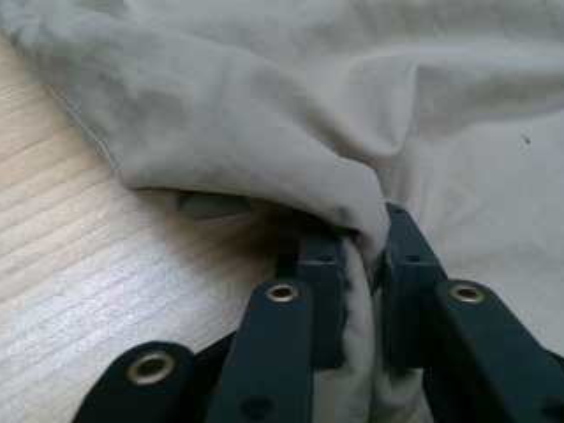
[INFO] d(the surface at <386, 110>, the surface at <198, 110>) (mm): 56
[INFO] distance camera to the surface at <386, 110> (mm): 113
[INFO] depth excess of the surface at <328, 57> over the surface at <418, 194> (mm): 23
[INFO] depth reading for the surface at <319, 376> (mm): 79
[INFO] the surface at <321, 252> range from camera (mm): 81
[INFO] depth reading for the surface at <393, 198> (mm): 108
